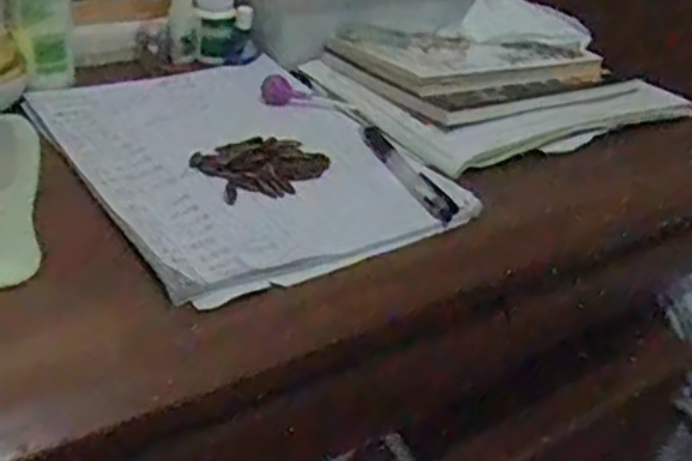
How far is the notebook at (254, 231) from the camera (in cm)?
57.7
